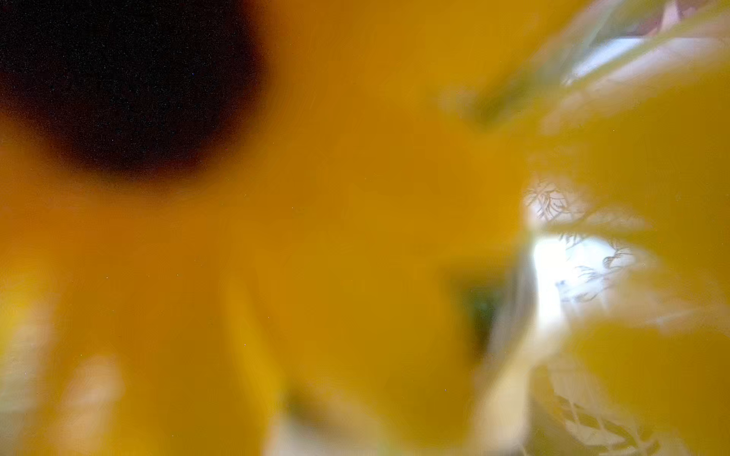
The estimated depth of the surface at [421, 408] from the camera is 0.140 meters.
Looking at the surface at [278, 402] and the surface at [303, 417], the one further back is the surface at [303, 417].
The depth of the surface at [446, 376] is 0.145 meters.
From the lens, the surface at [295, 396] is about 0.081 meters away.
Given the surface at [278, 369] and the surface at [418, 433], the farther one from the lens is the surface at [278, 369].
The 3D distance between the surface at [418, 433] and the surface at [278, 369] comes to 0.095 meters.
